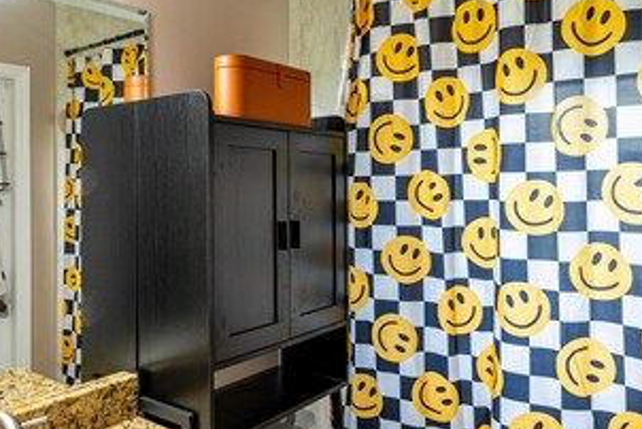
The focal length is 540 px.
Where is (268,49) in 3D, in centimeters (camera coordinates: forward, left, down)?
(191, 20, -59)

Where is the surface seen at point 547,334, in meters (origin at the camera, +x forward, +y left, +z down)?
(1.68, -0.63, 0.34)

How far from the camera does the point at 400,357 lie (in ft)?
6.21

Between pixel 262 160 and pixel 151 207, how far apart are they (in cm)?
31

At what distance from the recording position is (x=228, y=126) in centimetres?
128

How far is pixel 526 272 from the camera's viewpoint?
170 centimetres

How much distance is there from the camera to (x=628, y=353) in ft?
5.18

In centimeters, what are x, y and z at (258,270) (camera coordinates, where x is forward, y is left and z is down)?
(139, 17, 14)

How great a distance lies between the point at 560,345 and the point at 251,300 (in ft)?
2.96

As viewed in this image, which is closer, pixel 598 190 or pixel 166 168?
pixel 166 168

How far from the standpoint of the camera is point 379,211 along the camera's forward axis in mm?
1899

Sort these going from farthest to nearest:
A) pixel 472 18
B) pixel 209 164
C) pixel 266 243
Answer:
pixel 472 18, pixel 266 243, pixel 209 164

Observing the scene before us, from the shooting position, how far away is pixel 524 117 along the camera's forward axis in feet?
5.51

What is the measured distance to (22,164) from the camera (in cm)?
110

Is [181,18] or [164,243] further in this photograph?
[181,18]

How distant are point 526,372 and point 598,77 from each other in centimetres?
86

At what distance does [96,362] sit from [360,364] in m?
0.97

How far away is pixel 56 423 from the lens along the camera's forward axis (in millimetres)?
1084

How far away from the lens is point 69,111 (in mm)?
1197

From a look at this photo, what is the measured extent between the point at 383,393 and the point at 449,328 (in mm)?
334

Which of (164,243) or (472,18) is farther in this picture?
(472,18)

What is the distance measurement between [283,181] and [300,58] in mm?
759

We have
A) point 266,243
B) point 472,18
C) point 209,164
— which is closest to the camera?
point 209,164
